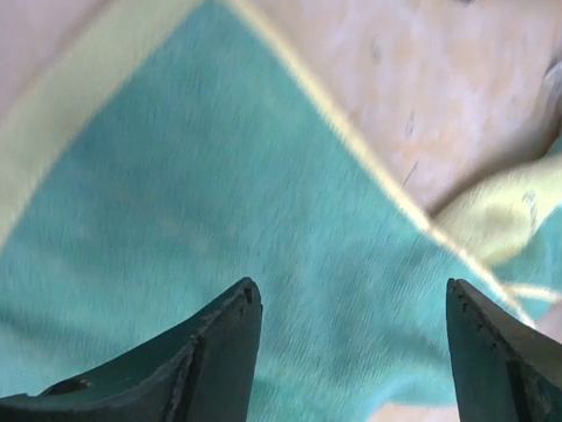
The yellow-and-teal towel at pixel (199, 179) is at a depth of 0.174 meters.
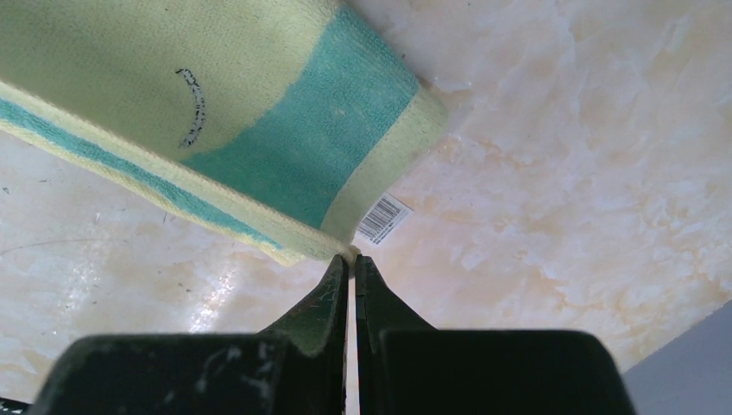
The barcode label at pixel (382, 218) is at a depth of 0.199 meters.
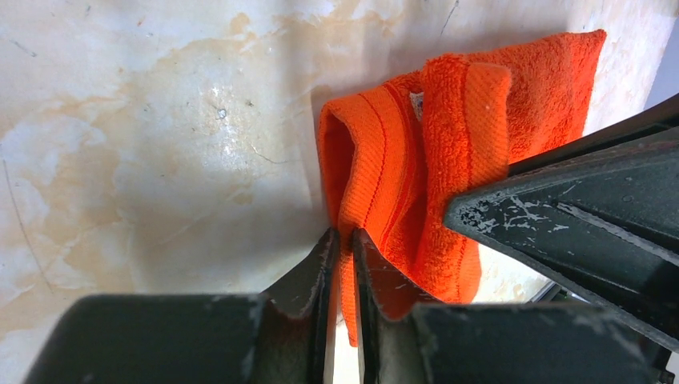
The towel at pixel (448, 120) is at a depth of 0.115 meters.
